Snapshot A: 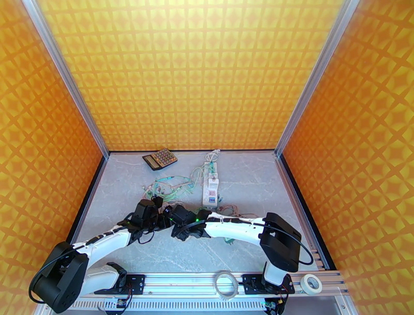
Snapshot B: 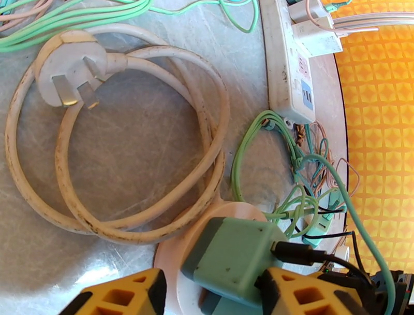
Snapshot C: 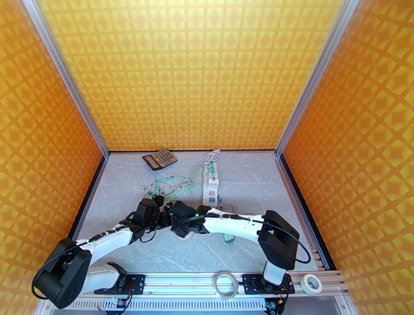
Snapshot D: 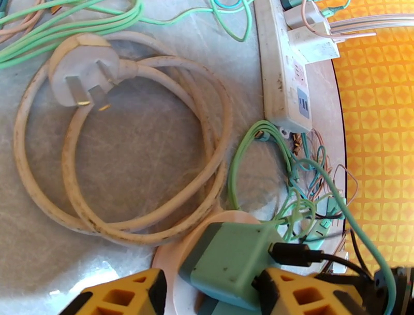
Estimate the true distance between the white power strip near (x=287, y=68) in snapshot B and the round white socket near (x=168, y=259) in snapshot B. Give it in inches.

It comes to 8.4 inches.

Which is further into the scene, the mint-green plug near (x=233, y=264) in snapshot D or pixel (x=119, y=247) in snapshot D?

Probably pixel (x=119, y=247) in snapshot D.

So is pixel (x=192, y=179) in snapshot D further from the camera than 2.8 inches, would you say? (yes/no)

Yes

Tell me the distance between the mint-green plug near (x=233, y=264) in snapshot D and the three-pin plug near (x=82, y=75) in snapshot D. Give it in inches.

They're about 4.3 inches apart.

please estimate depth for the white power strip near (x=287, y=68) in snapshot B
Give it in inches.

Somewhere near 8.1 inches.

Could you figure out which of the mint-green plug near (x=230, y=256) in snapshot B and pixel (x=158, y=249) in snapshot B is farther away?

The farther one is pixel (x=158, y=249) in snapshot B.

